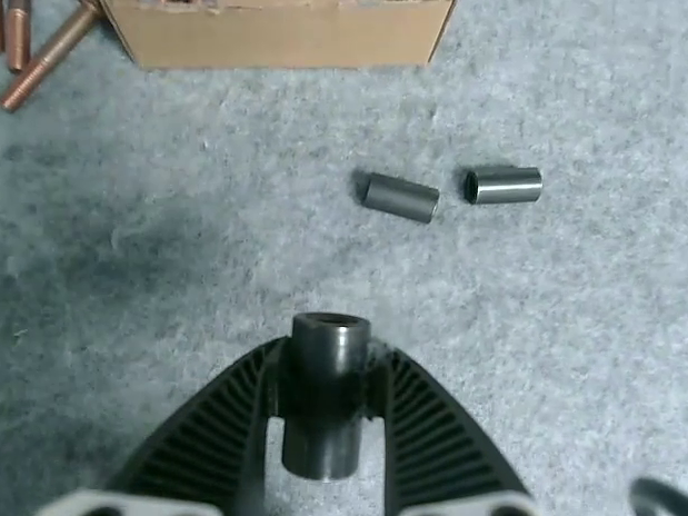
[request] Of the two, the surface at (450, 432) and the surface at (385, 87), which one is farther back? Format: JSON
[reply] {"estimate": "surface at (385, 87)"}
[request] Please give distance of the surface at (69, 245) from the dark sleeve @ (323, 404). (Unit: metres) Format: JSON
[reply] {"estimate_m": 0.174}
[request] i need the depth for the dark sleeve @ (323, 404)
(Unit: metres) Format: JSON
[reply] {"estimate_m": 0.111}
[request] At what distance from the camera does the surface at (306, 15) appear? (Unit: metres) Format: JSON
[reply] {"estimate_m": 0.224}
[request] Estimate how far from the lens the surface at (310, 376) is. (Unit: metres) Format: JSON
[reply] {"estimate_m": 0.111}
[request] depth of the surface at (191, 202)
(Unit: metres) Format: JSON
[reply] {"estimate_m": 0.242}
